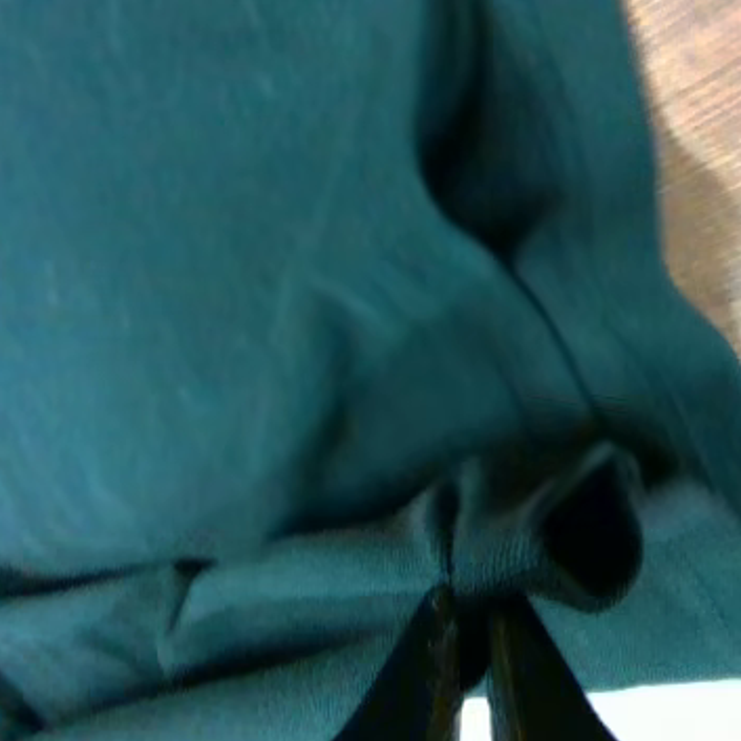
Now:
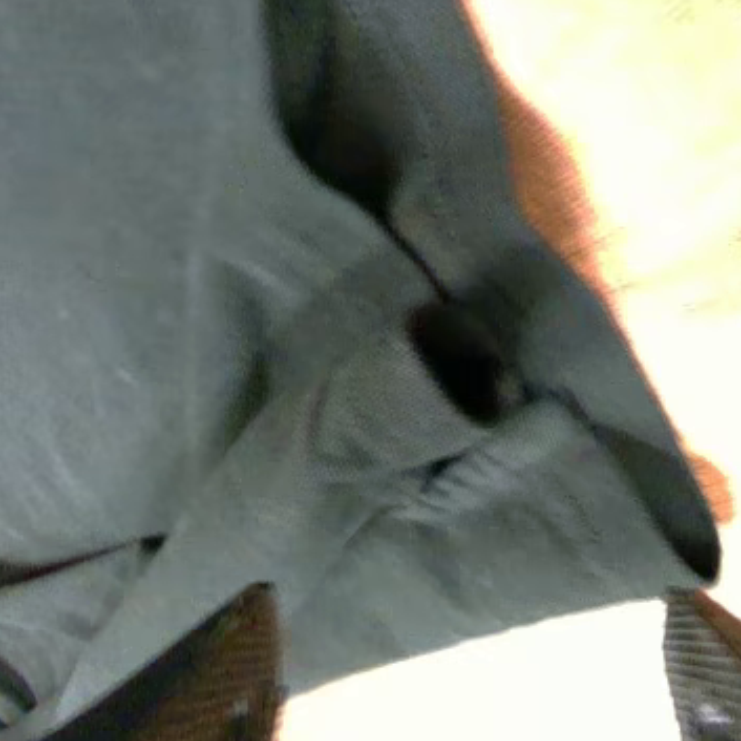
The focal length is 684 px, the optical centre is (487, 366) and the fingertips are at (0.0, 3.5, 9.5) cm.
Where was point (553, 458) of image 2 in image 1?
[682, 535]
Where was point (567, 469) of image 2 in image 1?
[698, 546]
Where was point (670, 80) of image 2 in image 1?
out of view
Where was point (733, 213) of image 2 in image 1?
out of view
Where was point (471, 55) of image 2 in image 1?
[638, 108]
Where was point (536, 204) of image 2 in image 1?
[681, 273]
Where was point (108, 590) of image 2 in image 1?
[132, 612]
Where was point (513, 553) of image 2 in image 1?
[616, 618]
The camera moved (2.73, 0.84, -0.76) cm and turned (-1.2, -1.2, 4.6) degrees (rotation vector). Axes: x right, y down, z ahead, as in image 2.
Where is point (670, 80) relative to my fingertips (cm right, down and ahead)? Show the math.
In image 1: out of view, so can't triangulate
Depth by eye ≈ 11.2 cm
Right of the camera = (x - centre x) * depth / focal length = (670 - 487) * 11.2 / 684 = 3.0 cm
Down from the camera = (y - centre y) * depth / focal length = (80 - 366) * 11.2 / 684 = -4.7 cm
From the fingertips = (right, down, depth) - fingertips = (3.0, -4.7, 11.2) - (0.0, 3.5, 9.5) = (3.0, -8.2, 1.7) cm
Between the fingers? no
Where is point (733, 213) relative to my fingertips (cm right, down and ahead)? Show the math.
In image 1: out of view, so can't triangulate
Depth by eye ≈ 11.8 cm
Right of the camera = (x - centre x) * depth / focal length = (733 - 487) * 11.8 / 684 = 4.2 cm
Down from the camera = (y - centre y) * depth / focal length = (213 - 366) * 11.8 / 684 = -2.6 cm
From the fingertips = (right, down, depth) - fingertips = (4.2, -2.6, 11.8) - (0.0, 3.5, 9.5) = (4.2, -6.1, 2.3) cm
Between the fingers? no
